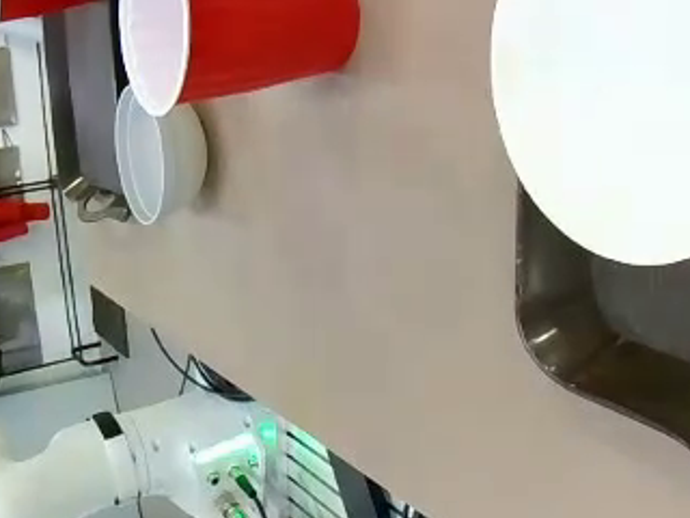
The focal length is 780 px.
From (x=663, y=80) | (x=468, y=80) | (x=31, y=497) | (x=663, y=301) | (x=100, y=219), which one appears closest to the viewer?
(x=663, y=80)

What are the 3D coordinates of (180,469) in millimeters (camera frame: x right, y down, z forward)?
(-200, 254, 911)

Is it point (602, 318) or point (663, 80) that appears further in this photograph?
point (602, 318)

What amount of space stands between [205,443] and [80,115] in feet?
1.423

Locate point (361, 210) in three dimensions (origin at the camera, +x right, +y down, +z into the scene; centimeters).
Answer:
(1.0, -2.8, 45.1)

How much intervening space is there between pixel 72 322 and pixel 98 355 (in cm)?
25.2

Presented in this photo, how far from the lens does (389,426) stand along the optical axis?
1.494 feet

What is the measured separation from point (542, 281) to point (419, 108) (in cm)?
12.5

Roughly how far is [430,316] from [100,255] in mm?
647

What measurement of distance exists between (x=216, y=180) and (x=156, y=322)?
0.238m

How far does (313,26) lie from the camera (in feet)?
1.322

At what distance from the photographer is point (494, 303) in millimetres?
367

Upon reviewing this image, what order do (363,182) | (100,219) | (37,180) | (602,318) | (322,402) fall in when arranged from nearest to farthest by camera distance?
(602,318) < (363,182) < (322,402) < (100,219) < (37,180)

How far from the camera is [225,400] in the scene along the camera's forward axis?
958mm

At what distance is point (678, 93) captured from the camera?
0.204 m

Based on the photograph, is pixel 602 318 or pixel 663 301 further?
pixel 602 318

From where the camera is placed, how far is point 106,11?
0.771 m

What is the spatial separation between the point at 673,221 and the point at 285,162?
1.101 ft

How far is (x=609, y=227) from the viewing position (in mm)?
232

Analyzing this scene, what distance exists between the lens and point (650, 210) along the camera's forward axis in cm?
21.8

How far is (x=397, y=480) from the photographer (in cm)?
45.7

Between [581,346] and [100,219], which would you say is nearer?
[581,346]

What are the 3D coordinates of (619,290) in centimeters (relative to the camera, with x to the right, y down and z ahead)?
(10.9, 1.0, 29.7)
